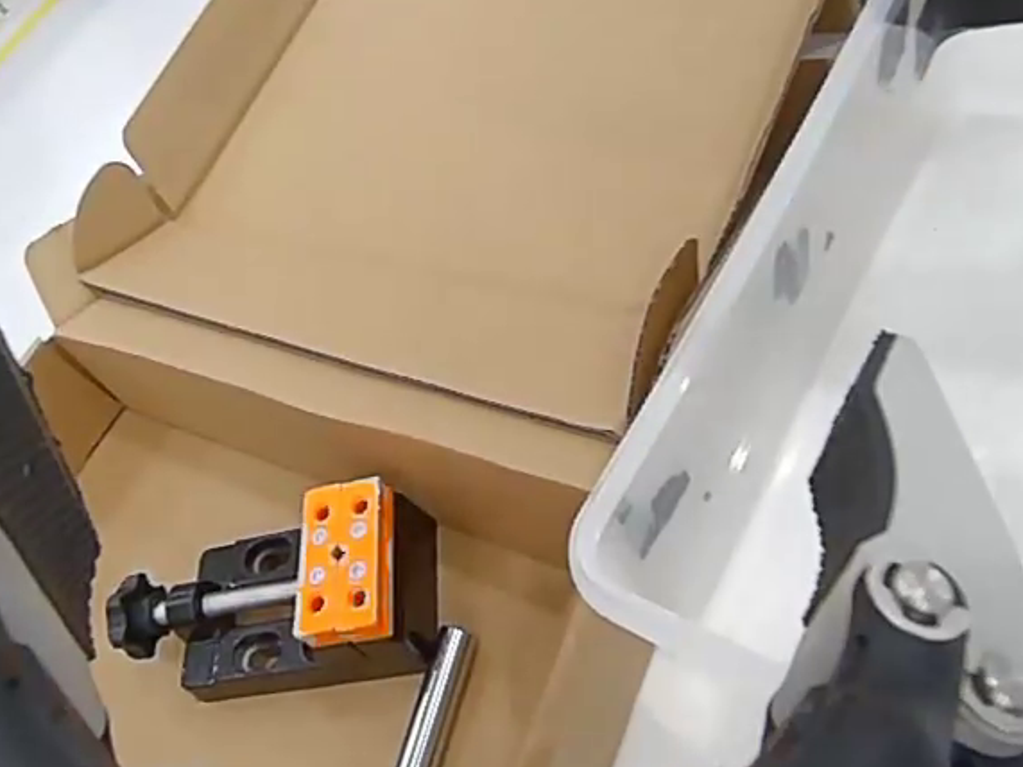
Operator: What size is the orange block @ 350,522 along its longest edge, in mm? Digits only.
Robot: 56
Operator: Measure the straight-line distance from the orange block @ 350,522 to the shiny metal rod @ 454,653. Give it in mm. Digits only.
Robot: 59
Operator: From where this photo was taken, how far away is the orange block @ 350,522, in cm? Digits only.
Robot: 31.4
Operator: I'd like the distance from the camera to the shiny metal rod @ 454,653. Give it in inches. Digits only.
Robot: 12.1
